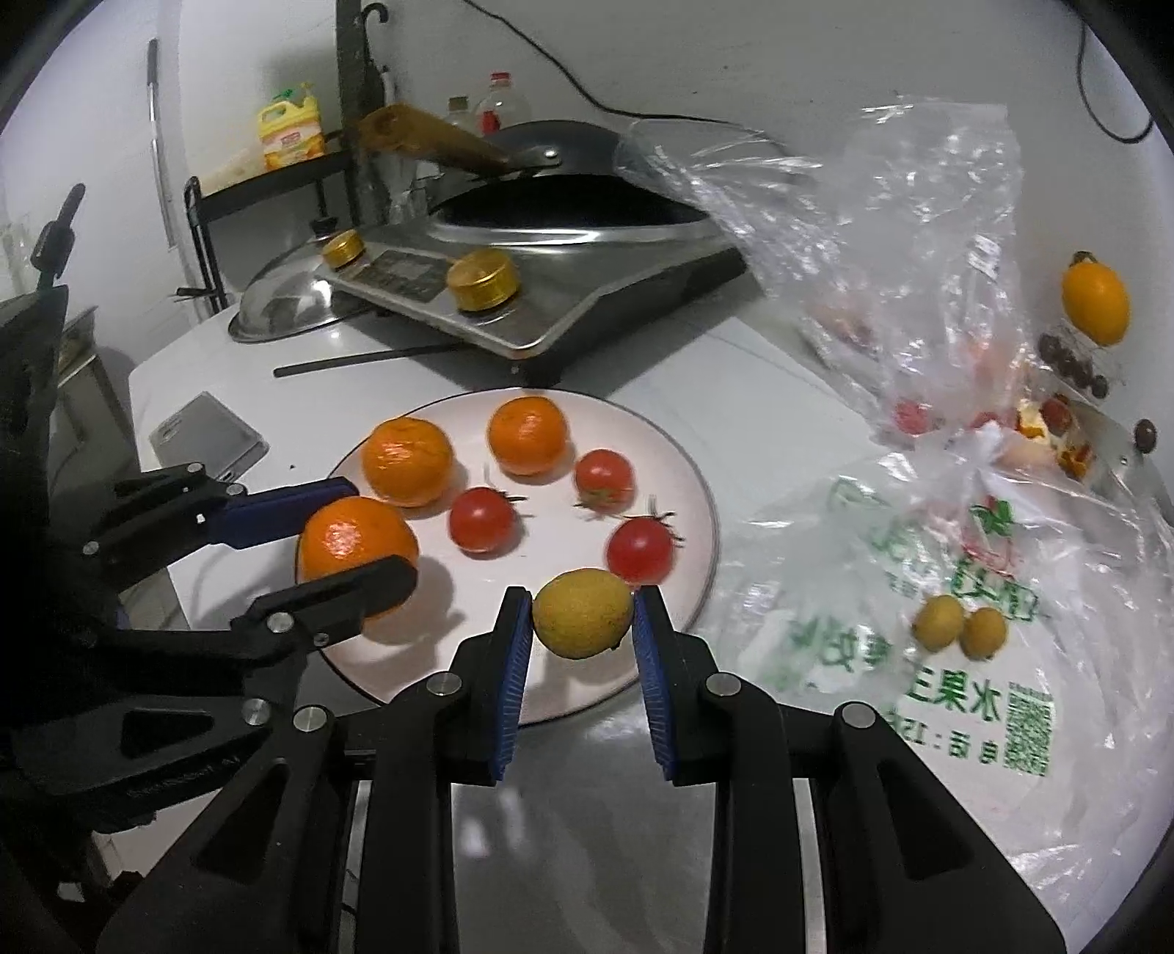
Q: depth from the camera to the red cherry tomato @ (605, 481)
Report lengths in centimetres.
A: Close to 19.8 centimetres.
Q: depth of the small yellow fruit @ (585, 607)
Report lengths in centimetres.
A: Close to 11.0 centimetres.
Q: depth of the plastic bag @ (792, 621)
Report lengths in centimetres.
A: Close to 17.0 centimetres.
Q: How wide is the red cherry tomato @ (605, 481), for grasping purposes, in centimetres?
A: Maybe 2.6 centimetres.
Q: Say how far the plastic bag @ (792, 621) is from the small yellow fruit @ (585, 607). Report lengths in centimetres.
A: Around 11.1 centimetres, point to point.
